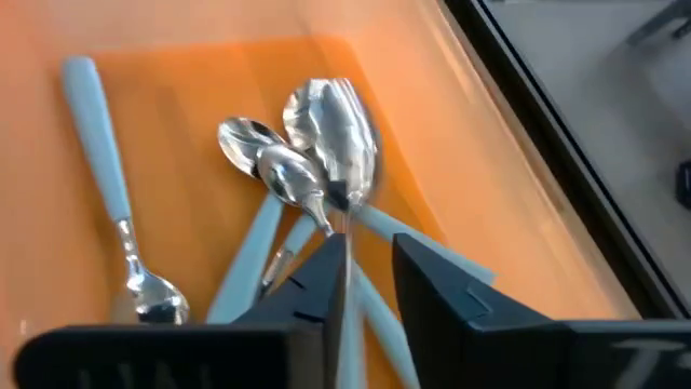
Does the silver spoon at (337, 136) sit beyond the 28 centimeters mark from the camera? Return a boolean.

False

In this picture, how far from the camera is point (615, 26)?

218.4 centimeters.

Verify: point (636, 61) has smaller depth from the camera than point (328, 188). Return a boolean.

False

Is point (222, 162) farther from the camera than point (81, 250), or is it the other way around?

Point (222, 162).

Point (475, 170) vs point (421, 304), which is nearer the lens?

Point (421, 304).

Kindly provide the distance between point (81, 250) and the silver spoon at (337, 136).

12.3 centimeters.

